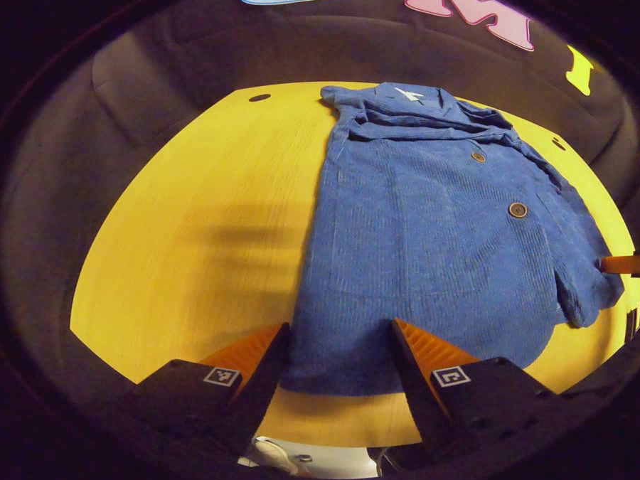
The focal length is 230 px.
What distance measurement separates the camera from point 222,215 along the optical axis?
21.6 cm

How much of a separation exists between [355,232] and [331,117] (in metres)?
0.24

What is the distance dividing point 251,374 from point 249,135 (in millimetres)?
340

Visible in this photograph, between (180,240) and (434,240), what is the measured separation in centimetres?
24.3

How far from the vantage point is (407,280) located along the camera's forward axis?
156mm

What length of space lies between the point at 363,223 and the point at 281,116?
0.28 meters

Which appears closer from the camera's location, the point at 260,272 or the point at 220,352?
the point at 220,352

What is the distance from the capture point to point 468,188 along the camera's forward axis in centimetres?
19.9

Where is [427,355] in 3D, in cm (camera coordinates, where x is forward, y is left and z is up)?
(8.7, -5.0, -6.3)

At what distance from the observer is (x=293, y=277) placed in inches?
6.74

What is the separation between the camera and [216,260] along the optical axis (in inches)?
7.38

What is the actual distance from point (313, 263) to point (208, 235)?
11.4cm

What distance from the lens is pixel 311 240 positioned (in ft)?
0.59

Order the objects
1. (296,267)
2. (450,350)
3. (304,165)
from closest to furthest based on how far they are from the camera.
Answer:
(450,350) → (296,267) → (304,165)

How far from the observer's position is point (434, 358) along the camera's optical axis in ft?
0.27

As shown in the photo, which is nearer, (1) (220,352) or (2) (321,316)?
(1) (220,352)

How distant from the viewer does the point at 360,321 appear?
0.464 ft

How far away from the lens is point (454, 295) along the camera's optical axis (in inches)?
5.68

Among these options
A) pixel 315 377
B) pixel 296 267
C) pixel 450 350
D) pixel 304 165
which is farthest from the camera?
pixel 304 165

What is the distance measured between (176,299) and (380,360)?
0.18 m

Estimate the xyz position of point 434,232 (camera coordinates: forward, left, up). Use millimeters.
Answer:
(177, -98, 7)

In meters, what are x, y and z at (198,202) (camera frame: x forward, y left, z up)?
(0.232, 0.141, 0.049)

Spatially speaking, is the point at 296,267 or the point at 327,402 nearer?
the point at 327,402
